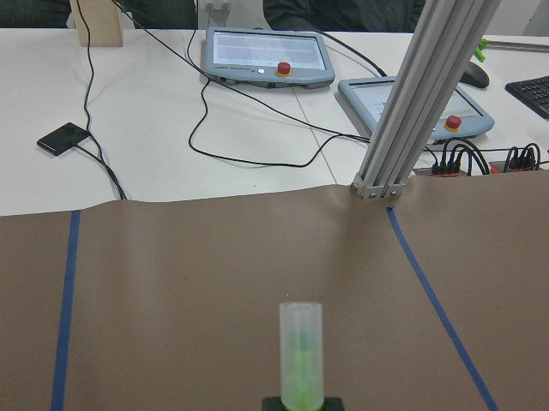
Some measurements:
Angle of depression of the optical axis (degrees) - 48°
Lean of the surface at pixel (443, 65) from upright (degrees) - 2°
